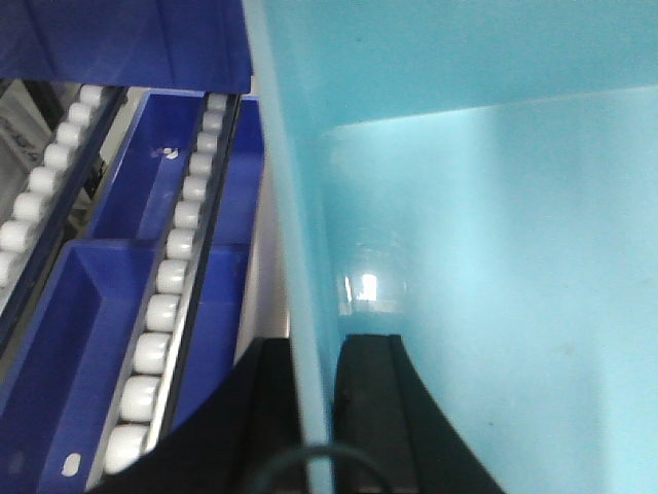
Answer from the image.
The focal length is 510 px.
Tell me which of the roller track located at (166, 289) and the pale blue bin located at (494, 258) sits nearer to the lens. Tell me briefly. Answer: I'd say the pale blue bin.
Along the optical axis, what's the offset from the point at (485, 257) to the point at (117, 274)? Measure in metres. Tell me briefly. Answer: Estimated 0.765 m.
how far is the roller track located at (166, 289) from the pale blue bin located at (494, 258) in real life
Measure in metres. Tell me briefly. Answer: Straight line: 0.308 m.
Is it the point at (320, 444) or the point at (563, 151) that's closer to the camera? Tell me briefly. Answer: That's the point at (320, 444).
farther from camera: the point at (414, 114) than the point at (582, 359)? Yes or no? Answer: yes
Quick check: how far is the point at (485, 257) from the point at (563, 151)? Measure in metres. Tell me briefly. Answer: Roughly 0.052 m.
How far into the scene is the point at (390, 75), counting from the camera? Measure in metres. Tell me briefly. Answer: Depth: 0.185 m.
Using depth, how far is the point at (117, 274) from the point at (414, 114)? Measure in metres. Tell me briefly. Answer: About 0.859 m, straight-line.
